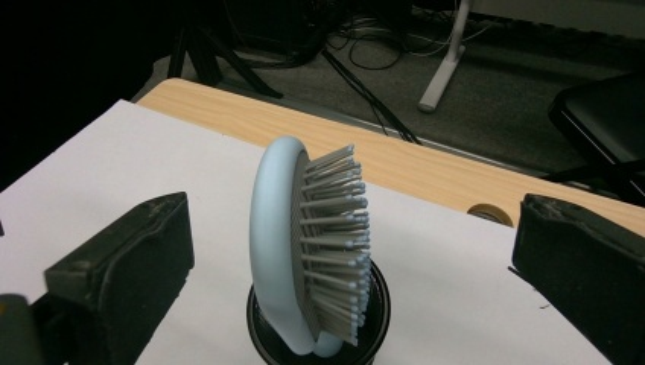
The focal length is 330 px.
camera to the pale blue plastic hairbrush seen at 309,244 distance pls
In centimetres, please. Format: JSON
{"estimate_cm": 11.3}
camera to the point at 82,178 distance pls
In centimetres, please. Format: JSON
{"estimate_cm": 41.9}
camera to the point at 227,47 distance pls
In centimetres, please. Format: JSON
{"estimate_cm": 142.9}
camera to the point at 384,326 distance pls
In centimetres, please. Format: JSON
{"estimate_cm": 19.6}
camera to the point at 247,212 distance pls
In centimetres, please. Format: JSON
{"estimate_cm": 37.0}
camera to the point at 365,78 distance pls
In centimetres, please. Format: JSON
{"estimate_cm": 155.0}
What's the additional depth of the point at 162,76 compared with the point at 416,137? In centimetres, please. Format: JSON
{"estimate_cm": 28.2}
